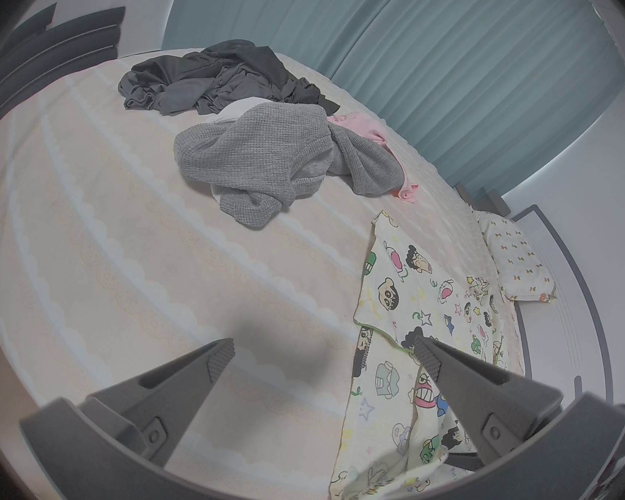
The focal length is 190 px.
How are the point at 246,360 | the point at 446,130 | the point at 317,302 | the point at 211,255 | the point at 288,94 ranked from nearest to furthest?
the point at 246,360 < the point at 211,255 < the point at 317,302 < the point at 288,94 < the point at 446,130

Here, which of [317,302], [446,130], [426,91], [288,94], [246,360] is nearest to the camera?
[246,360]

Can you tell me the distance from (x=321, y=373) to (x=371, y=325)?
0.255 ft

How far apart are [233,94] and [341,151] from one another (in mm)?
236

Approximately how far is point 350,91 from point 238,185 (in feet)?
4.433

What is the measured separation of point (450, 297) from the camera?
307 millimetres

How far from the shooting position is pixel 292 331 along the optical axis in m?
0.168

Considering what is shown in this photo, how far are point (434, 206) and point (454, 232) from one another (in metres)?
0.118

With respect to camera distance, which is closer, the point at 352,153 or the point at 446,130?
the point at 352,153

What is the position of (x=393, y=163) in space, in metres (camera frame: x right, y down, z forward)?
(0.158, -0.170, 0.332)

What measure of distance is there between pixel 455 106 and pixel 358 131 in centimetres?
121.6

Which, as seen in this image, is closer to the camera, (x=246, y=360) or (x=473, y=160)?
(x=246, y=360)

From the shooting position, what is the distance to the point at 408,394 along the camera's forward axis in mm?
187

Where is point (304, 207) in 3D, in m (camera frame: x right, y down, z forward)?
(-0.012, -0.058, 0.259)

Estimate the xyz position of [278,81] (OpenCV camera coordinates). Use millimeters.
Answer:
(-81, -374, 332)

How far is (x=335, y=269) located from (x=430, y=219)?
413 millimetres

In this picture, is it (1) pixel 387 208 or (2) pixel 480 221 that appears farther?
(2) pixel 480 221

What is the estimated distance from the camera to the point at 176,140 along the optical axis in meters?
0.147

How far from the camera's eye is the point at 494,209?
1.063m

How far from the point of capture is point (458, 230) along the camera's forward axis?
612 millimetres

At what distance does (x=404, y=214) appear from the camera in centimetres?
40.3

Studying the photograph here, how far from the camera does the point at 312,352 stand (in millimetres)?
166

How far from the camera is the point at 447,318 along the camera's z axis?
0.296m
